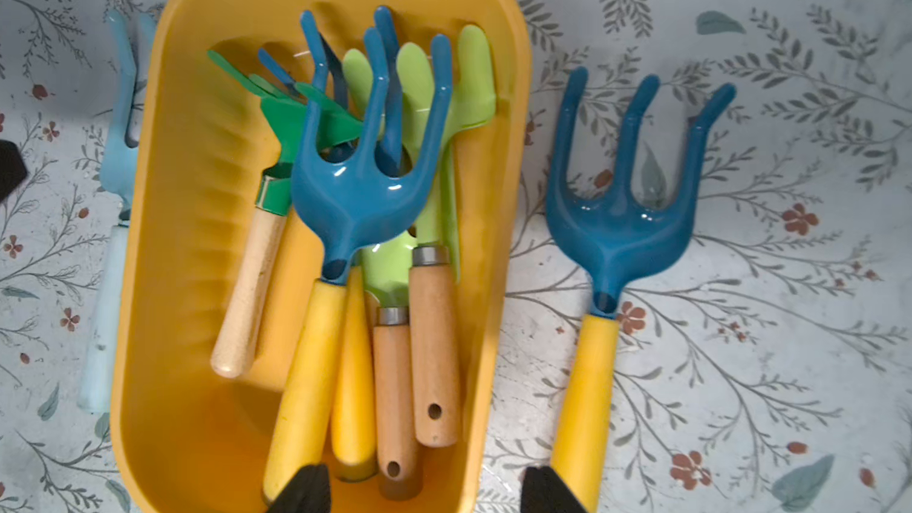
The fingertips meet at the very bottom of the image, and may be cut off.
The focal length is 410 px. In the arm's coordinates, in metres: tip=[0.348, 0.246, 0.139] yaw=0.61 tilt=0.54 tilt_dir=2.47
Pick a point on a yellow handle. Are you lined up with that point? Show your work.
Yellow handle: at (363, 194)
Where the gripper would land: (469, 378)
Error right in the image: about -0.052 m
Error up in the image: about 0.084 m
Image right, in the arm's axes = (cos(yaw), sin(yaw)) = (cos(0.61), sin(0.61)) = (0.820, 0.573)
Image up, in the arm's axes = (-sin(yaw), cos(yaw)) = (-0.573, 0.820)
Move = error right * image right + error up * image up = -0.052 * (0.820, 0.573) + 0.084 * (-0.573, 0.820) = (-0.091, 0.039) m
Target = tip + move = (0.348, 0.246) + (-0.091, 0.039) = (0.257, 0.285) m
Distance to move = sqrt((-0.091)^2 + 0.039^2) = 0.099 m
Lined up (within 0.02 m)? 0.099 >= 0.02, so no
